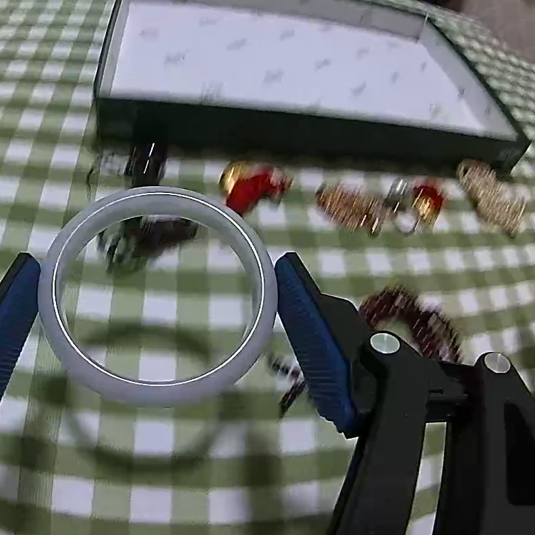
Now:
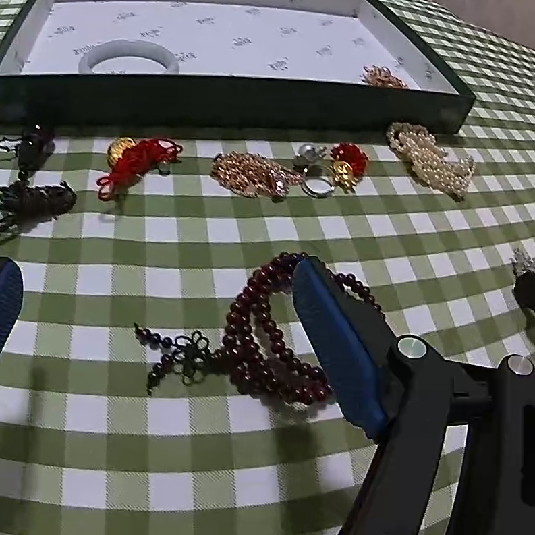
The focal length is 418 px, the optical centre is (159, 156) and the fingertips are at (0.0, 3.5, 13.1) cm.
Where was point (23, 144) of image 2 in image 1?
[138, 166]
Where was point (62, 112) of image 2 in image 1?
[165, 128]
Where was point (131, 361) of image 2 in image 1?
[261, 389]
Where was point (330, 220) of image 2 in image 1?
[416, 255]
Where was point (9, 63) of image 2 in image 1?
[108, 72]
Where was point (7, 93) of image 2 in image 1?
[117, 112]
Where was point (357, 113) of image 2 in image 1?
[433, 150]
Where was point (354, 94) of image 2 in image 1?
[431, 134]
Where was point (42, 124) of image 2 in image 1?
[154, 145]
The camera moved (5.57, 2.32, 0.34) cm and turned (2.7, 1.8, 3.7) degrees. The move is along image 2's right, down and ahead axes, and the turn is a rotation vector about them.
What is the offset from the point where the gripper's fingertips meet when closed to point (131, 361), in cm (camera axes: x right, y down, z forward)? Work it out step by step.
Match in image 1: (261, 389)
Lens distortion: too large to triangulate
Depth: about 14.1 cm
Right of the camera: about -1.0 cm
Down from the camera: about 7.6 cm
From the fingertips = (right, down, depth) - fingertips = (-1.0, 7.6, 14.1) - (0.0, 3.5, 13.1) = (-1.0, 4.1, 1.0) cm
If I closed now, would that point be between the fingertips? no
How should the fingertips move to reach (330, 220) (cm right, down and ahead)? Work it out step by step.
Match in image 1: (416, 255)
Lens distortion: too large to triangulate
Depth: about 19.7 cm
Right of the camera: about 8.6 cm
Down from the camera: about 3.2 cm
From the fingertips = (right, down, depth) - fingertips = (8.6, 3.2, 19.7) - (0.0, 3.5, 13.1) = (8.6, -0.3, 6.6) cm
If I closed now, would that point be between the fingertips? no
